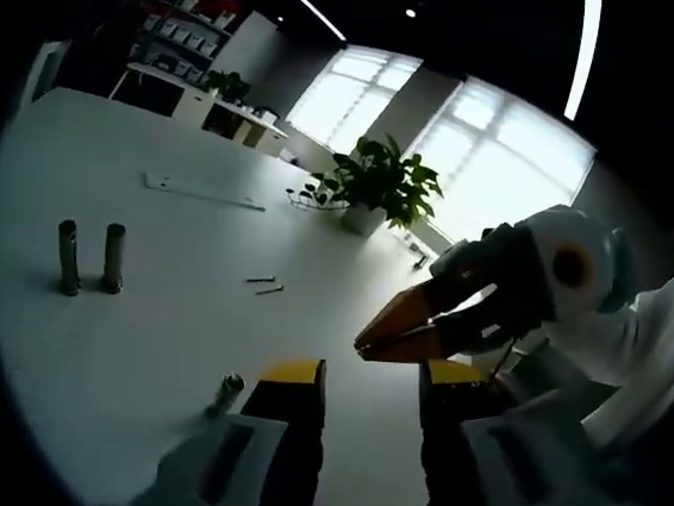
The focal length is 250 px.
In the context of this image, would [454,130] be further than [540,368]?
Yes

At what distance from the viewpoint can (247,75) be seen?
3.947 m

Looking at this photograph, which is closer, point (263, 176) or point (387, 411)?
point (387, 411)

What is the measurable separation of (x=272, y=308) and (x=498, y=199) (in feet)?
8.131

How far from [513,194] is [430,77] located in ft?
5.759

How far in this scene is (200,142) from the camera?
0.676 m

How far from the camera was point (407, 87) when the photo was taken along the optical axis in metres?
2.552

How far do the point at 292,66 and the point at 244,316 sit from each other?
525.1cm

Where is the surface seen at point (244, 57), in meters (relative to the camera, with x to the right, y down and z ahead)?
(-1.937, -3.728, 3.567)

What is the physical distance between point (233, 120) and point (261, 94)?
5.510 feet

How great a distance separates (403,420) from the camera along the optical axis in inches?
10.08

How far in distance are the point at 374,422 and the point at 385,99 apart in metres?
3.488

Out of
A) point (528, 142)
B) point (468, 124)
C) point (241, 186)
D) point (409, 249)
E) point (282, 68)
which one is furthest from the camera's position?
point (282, 68)

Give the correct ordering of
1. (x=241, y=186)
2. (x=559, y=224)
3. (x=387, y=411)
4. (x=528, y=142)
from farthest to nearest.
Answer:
(x=528, y=142) > (x=241, y=186) > (x=387, y=411) > (x=559, y=224)

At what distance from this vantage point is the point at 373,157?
0.858 meters

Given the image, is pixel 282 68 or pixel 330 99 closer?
pixel 330 99

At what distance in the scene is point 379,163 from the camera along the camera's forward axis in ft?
2.745

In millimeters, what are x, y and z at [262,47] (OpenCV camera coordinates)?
(-1639, -4033, 3608)

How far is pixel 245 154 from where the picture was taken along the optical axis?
903 millimetres

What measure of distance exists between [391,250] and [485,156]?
6.472 ft

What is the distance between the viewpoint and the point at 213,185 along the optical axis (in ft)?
1.639

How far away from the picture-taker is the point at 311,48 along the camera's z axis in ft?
12.151

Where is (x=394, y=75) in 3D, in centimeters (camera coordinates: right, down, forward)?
(72.3, -246.3, 280.0)
